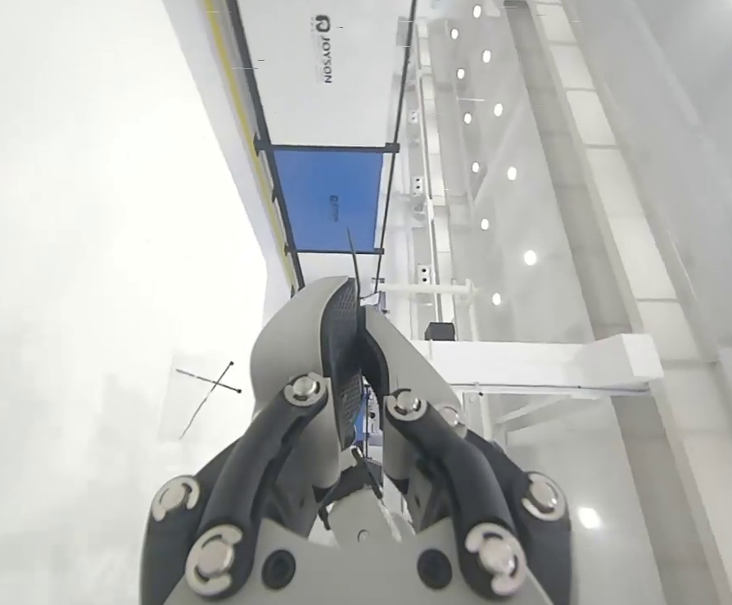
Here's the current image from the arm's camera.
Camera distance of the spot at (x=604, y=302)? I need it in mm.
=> 3778 millimeters
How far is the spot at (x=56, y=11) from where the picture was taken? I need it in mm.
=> 227 millimeters
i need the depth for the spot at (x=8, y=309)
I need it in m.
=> 0.202 meters
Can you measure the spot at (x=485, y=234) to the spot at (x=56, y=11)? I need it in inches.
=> 213.3 inches
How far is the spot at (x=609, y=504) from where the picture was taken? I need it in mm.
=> 3396 millimeters
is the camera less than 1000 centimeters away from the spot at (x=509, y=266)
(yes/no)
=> Yes
